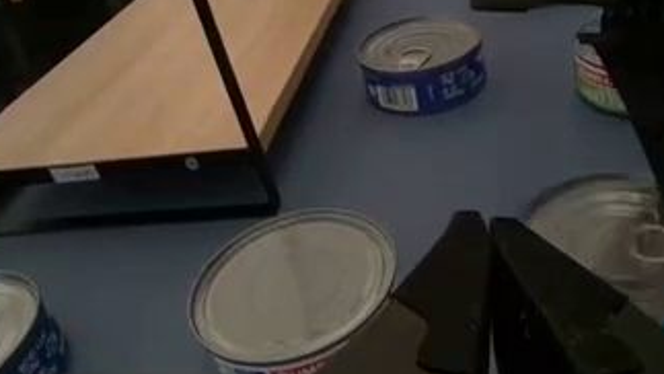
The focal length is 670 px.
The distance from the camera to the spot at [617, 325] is 6.7 centimeters.
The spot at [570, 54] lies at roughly 43.7 centimeters from the camera.
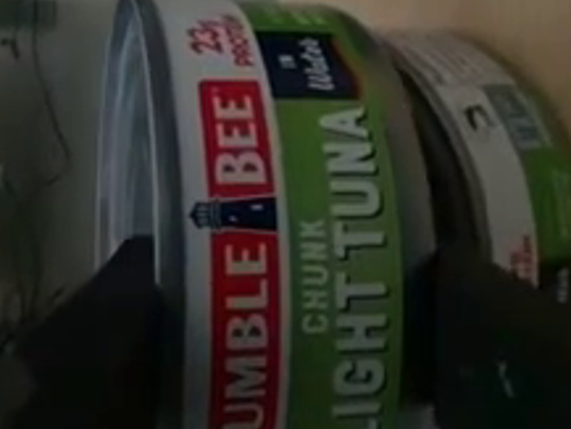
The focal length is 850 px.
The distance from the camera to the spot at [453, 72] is 14.6 centimeters.
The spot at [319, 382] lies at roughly 9.7 centimeters from the camera.
